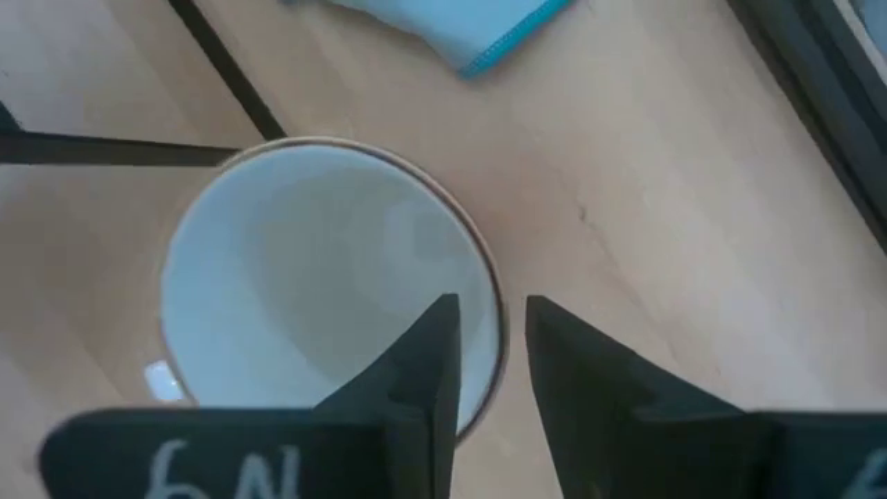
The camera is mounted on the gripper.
**In the tool frame, what's the up-or-down component of the offset to the teal cloth seen at (x=473, y=29) from the tool axis? A rough figure will do.**
You need 8 cm up.

